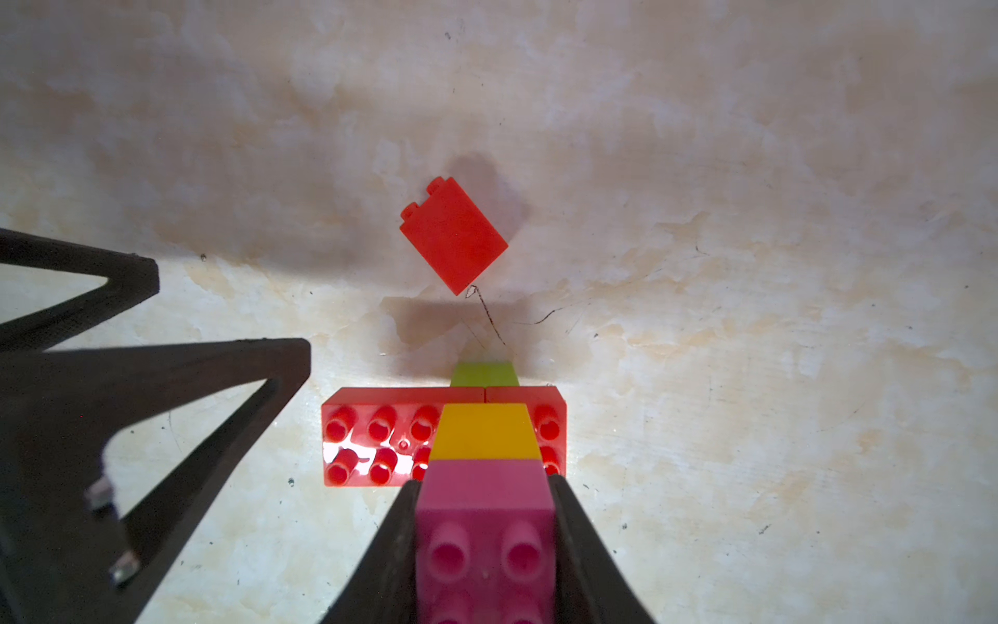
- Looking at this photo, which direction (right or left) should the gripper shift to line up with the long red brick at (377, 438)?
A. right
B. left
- B
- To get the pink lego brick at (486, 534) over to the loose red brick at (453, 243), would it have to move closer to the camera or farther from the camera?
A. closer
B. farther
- B
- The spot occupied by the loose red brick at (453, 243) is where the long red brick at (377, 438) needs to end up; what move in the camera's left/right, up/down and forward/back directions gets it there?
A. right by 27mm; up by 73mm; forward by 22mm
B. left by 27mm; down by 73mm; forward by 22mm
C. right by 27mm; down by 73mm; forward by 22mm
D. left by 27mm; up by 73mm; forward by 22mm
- A
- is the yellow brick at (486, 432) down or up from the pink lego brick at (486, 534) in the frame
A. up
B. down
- A
